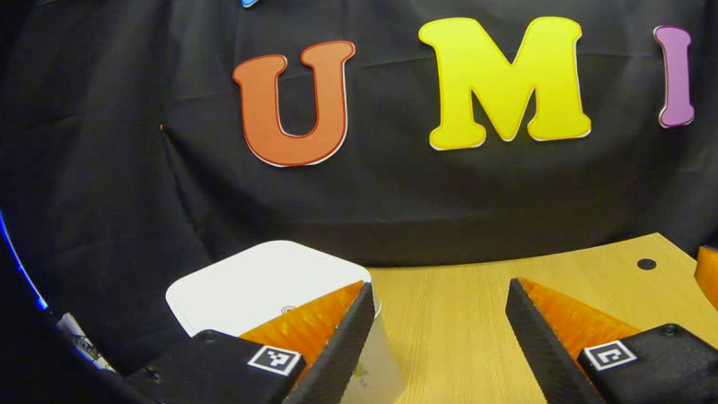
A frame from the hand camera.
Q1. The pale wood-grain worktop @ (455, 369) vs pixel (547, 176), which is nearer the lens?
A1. the pale wood-grain worktop @ (455, 369)

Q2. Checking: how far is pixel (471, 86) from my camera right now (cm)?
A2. about 47 centimeters

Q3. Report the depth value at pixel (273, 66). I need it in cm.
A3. about 57 centimeters

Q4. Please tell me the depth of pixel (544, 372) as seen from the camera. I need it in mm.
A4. about 74 millimeters

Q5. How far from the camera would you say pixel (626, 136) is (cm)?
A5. about 40 centimeters

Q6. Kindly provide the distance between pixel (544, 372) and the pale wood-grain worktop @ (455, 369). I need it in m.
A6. about 0.42 meters

